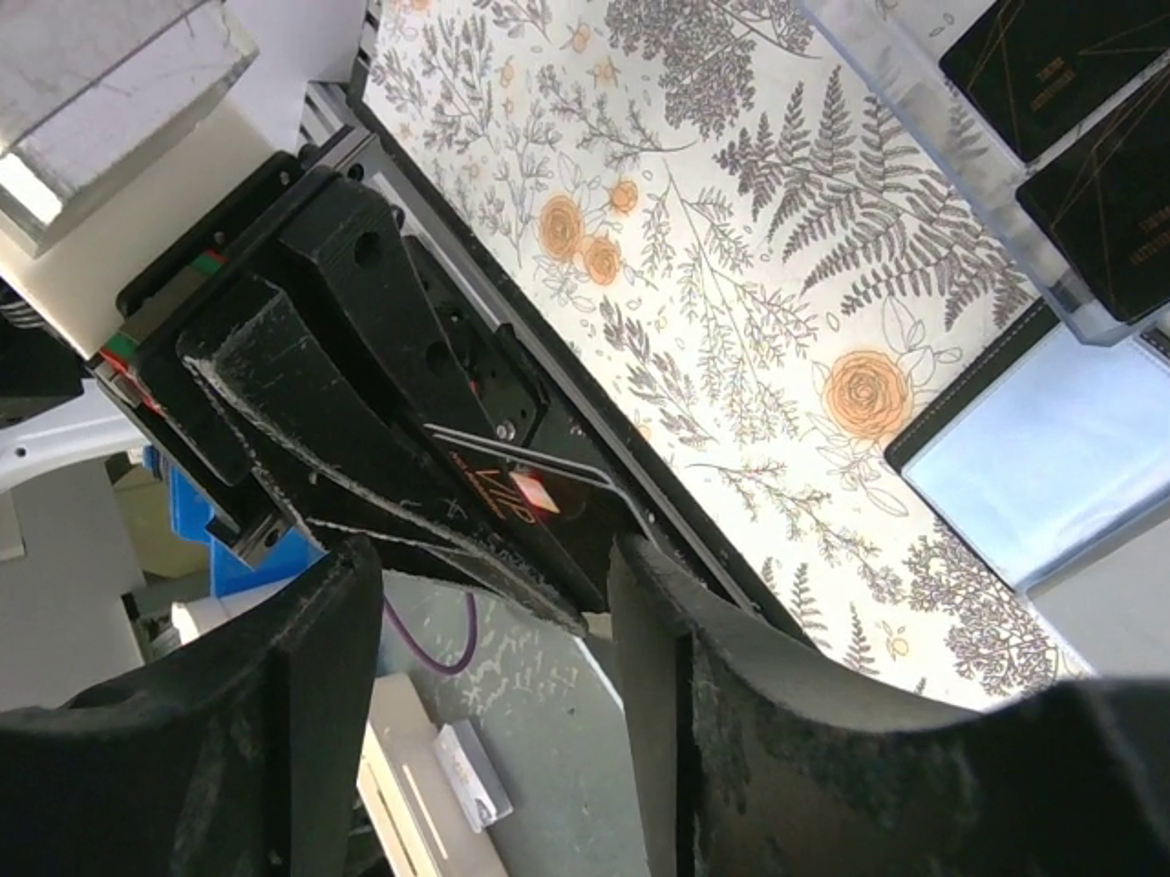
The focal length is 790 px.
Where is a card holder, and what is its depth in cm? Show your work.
Location: (1075, 430)
Endpoints: (989, 350), (1145, 511)
Size in pixels = √((1145 − 989)² + (511 − 350)²) = 224 px
Physical size ≈ 7.5 cm
Depth = focal length × physical size ÷ size in pixels = 790 × 7.5 ÷ 224 = 26.5 cm
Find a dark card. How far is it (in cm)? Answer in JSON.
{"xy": [1048, 55], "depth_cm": 26.8}
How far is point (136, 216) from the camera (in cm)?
14.7
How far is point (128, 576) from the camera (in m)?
2.361
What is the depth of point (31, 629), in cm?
218.7
